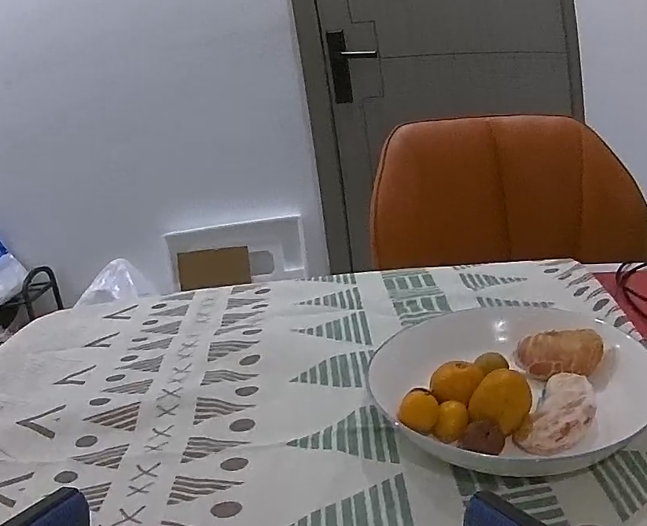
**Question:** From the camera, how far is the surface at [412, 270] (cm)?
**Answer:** 70.0

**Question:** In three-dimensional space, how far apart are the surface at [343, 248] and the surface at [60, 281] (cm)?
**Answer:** 105.0

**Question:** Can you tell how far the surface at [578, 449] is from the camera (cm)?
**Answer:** 33.0

